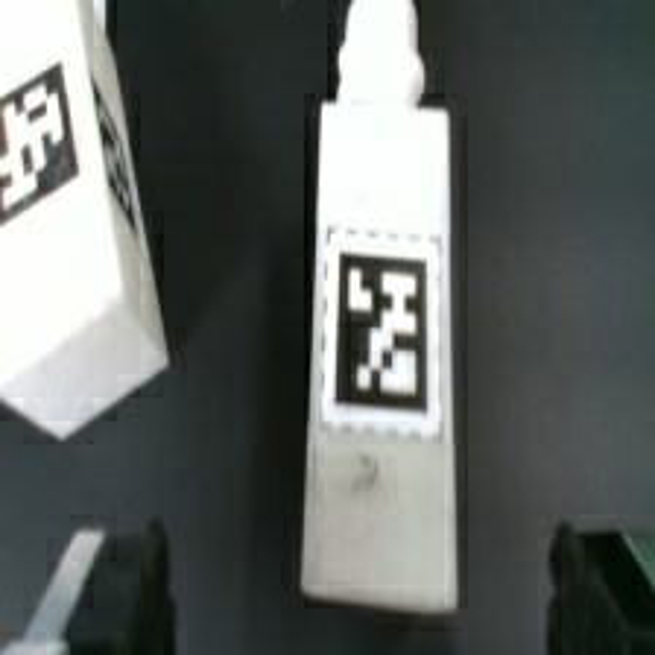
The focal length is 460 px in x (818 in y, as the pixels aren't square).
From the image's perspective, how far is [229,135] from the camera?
0.142 metres

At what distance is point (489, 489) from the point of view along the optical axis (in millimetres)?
121

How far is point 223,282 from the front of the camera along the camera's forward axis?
13.2cm

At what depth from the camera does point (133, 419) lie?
124 millimetres

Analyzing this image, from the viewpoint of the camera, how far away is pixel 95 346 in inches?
4.14

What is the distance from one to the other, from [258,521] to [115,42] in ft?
0.324

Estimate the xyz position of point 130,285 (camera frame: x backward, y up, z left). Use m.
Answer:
(-0.108, 0.005, 0.047)

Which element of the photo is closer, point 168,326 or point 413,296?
point 413,296

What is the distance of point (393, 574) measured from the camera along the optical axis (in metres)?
0.086

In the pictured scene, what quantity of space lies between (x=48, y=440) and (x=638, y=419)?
0.520 ft

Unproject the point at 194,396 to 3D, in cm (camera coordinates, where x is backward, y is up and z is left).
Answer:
(-12.6, -1.1, 3.7)

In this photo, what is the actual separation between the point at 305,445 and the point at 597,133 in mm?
105

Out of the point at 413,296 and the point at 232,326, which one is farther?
the point at 232,326

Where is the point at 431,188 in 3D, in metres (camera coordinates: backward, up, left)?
(-0.103, 0.017, -0.022)

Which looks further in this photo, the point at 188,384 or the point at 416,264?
the point at 188,384

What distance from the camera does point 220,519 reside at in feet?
0.391

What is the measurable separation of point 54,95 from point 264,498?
7.6cm

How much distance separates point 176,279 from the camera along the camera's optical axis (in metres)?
0.133

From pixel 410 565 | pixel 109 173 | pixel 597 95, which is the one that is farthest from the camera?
pixel 597 95

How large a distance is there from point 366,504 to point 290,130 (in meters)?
0.078

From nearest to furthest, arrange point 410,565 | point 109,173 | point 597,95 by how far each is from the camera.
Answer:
point 410,565
point 109,173
point 597,95

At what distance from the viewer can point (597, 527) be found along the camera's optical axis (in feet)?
0.392

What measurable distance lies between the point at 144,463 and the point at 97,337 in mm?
26
